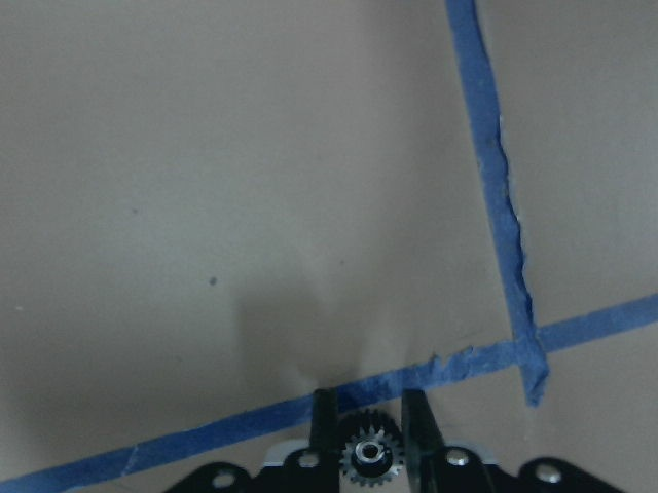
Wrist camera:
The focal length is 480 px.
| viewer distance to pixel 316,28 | 5.4 inches |
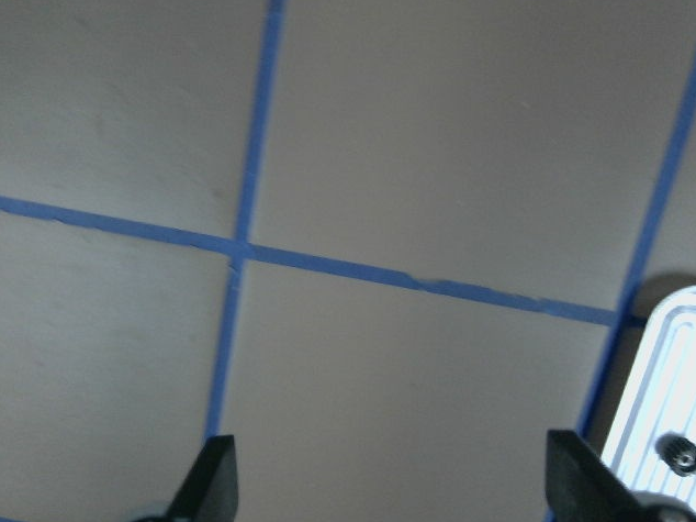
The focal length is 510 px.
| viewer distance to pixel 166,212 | 12.3 inches |
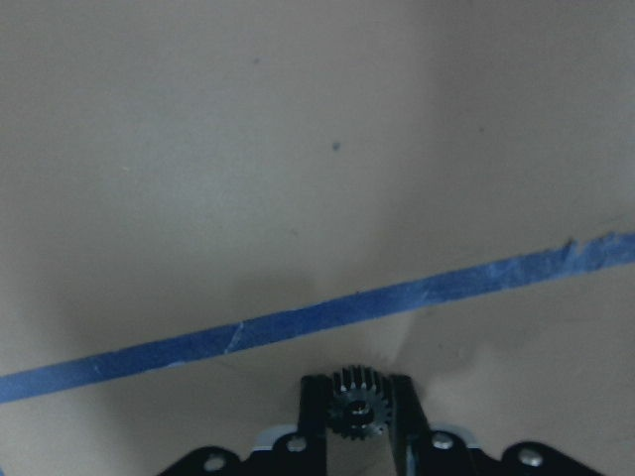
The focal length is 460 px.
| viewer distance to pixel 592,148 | 5.2 inches |
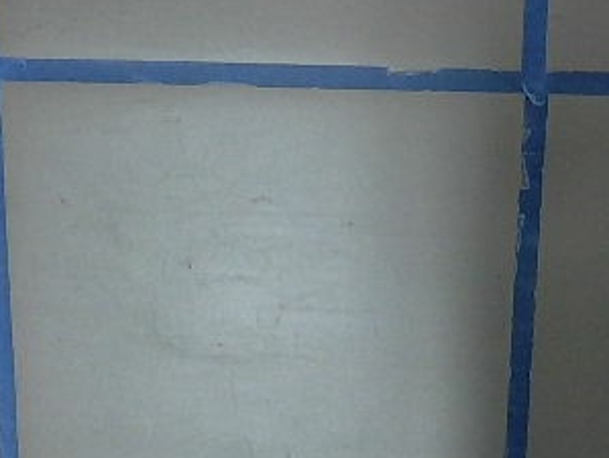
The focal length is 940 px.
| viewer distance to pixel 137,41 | 16.5 inches |
